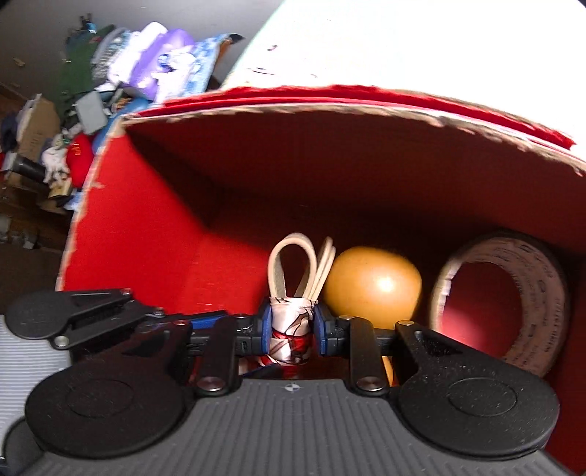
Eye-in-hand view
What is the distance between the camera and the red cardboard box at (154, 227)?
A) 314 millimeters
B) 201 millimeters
B) 201 millimeters
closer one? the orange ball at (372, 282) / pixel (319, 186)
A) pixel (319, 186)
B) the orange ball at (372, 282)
B) the orange ball at (372, 282)
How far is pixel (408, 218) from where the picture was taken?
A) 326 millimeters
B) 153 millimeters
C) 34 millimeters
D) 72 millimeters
B) 153 millimeters
